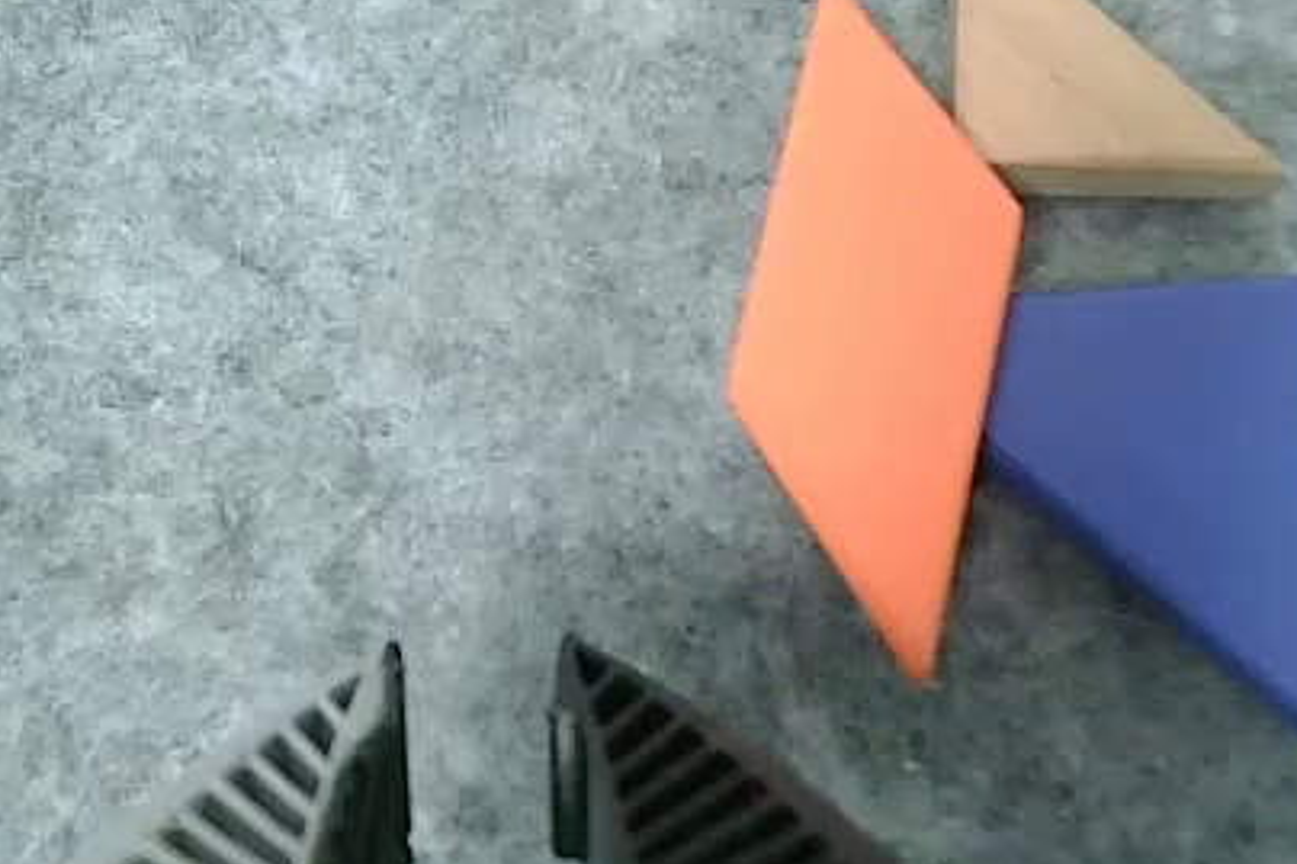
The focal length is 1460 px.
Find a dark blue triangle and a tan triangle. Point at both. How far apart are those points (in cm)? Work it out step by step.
Dark blue triangle: pixel (1192, 464), depth ≈ 13.9 cm
Tan triangle: pixel (1077, 94), depth ≈ 14.8 cm
Offset across the image ≈ 3.8 cm
Depth offset = 14.8 − 13.9 = 0.9 cm
Straight-line distance = √(offset across the image² + depth offset²) = √(3.8² + 0.9²) = 3.9 cm
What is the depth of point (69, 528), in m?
0.169
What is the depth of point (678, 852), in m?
0.098
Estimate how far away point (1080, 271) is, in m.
0.149
